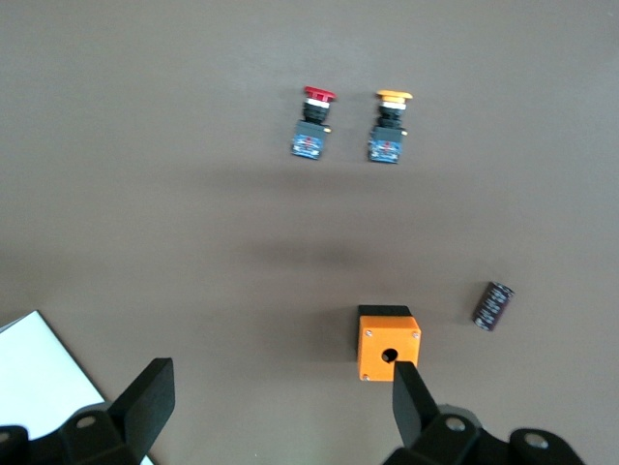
Would at least one of these be false in the camera view: 'the small black cylinder at [497, 295] is right of the gripper', 'the gripper is left of the small black cylinder at [497, 295]'?
Answer: No.
Do you disagree or agree: the gripper isn't to the left of the small black cylinder at [497, 295] in the wrist camera image.
Answer: Disagree.
